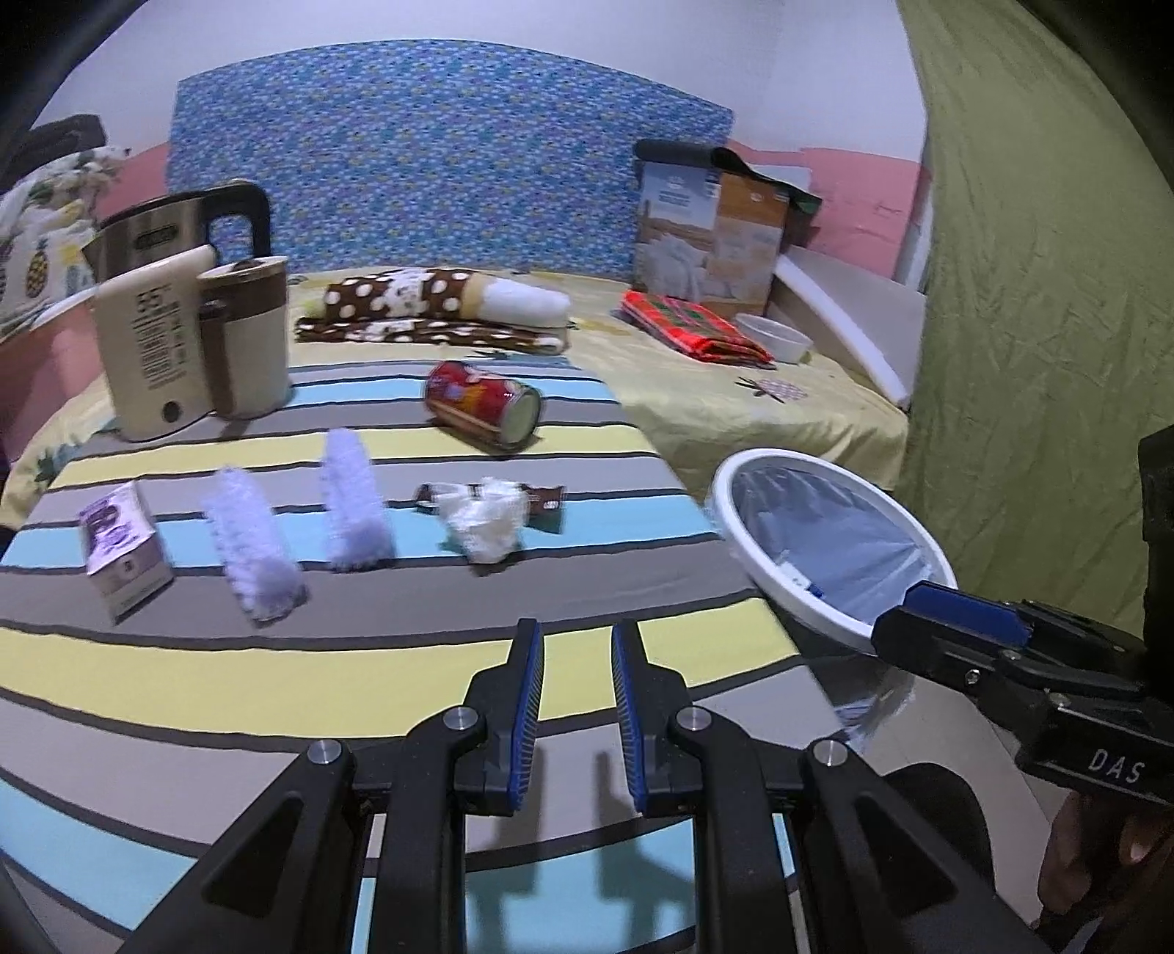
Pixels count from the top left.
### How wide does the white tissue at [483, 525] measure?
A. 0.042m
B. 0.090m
A.

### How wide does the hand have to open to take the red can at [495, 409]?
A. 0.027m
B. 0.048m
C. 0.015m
B.

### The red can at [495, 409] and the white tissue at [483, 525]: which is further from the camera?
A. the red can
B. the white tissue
A.

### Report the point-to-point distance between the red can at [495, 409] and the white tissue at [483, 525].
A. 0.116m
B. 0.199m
A.

